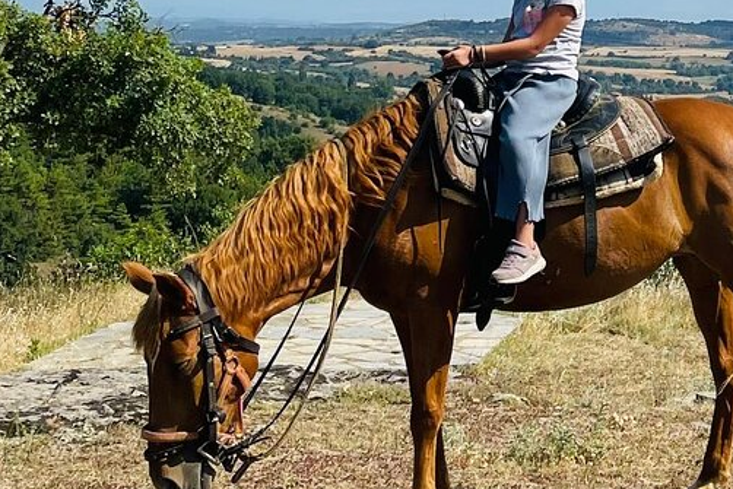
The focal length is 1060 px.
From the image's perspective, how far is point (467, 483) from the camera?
5.24 meters

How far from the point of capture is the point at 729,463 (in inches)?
194

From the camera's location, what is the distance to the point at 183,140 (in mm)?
12686

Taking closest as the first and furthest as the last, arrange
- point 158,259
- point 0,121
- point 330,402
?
point 330,402
point 0,121
point 158,259

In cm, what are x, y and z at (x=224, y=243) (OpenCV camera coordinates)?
(-54, -1, 405)

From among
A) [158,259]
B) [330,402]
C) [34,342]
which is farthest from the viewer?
[158,259]

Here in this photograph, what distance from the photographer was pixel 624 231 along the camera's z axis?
4.34m

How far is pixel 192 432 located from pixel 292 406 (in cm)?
310

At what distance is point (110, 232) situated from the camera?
29.1m

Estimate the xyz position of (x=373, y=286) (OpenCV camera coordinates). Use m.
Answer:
(0.03, 0.17, 4.25)

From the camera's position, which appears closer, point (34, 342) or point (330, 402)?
point (330, 402)

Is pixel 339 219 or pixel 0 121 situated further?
pixel 0 121

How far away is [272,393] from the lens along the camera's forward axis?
722 cm

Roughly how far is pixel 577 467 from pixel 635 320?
13.8 ft

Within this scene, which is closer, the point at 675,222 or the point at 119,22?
the point at 675,222

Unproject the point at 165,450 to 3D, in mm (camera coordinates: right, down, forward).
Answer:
(-728, 747, 3883)

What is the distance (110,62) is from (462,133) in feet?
28.7

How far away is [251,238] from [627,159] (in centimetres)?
156

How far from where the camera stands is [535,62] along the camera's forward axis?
420 cm

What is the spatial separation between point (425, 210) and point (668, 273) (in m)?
8.95

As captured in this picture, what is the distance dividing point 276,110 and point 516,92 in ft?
154

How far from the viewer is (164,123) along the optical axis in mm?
12282

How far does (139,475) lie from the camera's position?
564cm
